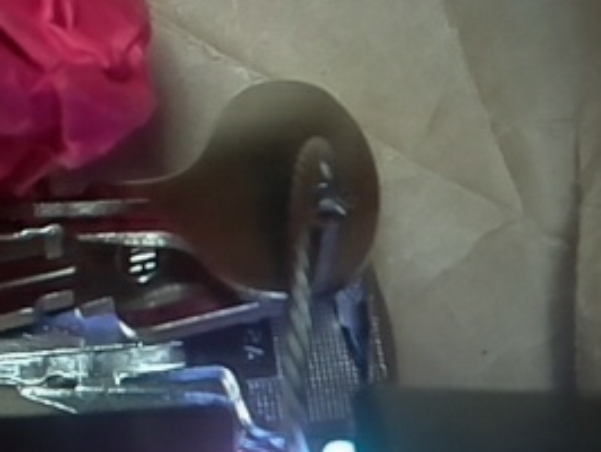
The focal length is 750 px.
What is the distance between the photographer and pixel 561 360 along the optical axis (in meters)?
0.098

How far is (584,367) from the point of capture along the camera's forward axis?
0.316ft

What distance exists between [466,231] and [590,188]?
0.017 meters

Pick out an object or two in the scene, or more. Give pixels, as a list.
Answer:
- round brownish tag [260, 184]
- silver keys [111, 331]

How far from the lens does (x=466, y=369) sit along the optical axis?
0.098 meters

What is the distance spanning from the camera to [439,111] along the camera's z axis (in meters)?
0.100

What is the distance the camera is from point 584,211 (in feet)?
0.320

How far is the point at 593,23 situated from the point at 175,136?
2.17 inches

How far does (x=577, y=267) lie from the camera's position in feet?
0.322

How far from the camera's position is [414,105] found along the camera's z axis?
0.099 m

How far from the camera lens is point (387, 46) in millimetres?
99

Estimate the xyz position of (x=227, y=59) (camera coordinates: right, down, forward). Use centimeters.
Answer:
(-0.9, -2.1, 9.4)

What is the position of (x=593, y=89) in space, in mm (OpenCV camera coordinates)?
(38, -18, 96)
